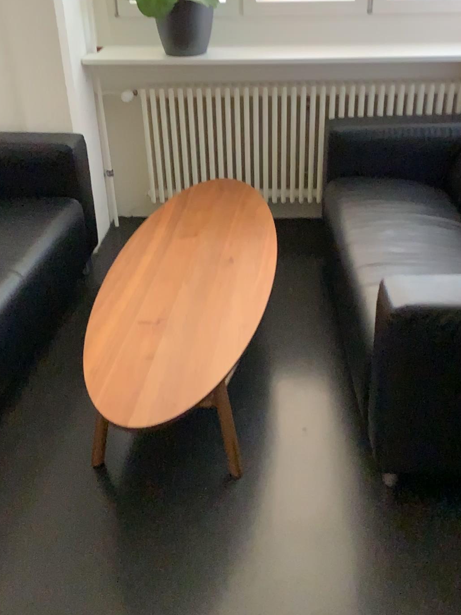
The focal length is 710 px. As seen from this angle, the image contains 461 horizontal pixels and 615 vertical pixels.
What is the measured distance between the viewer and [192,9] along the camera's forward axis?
10.5ft

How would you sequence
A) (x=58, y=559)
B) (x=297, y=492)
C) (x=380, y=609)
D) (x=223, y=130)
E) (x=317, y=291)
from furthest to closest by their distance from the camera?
(x=223, y=130) > (x=317, y=291) > (x=297, y=492) > (x=58, y=559) > (x=380, y=609)

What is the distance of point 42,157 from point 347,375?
157cm

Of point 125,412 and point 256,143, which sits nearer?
point 125,412

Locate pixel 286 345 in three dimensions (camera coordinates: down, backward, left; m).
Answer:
(0.15, -2.79, -0.22)

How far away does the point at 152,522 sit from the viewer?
6.61 ft

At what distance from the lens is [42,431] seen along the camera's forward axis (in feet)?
7.74

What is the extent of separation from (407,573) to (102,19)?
284 cm

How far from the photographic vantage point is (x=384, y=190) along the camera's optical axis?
3059 millimetres

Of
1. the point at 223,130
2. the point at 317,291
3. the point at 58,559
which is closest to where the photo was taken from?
the point at 58,559

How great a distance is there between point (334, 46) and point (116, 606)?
269 cm

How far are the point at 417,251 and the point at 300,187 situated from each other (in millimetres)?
1318

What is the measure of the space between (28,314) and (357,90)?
1.90m

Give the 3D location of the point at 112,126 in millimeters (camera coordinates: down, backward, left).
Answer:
(-905, -3531, 590)

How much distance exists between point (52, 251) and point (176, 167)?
1119 millimetres

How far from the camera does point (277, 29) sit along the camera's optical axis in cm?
342

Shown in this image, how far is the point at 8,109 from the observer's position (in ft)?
10.6

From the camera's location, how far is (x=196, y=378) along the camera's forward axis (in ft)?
6.33

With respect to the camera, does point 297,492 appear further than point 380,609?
Yes

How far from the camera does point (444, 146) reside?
319cm

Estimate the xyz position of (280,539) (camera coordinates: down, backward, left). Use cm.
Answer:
(63, -195, -14)

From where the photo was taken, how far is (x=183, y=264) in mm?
2522

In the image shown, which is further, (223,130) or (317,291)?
(223,130)
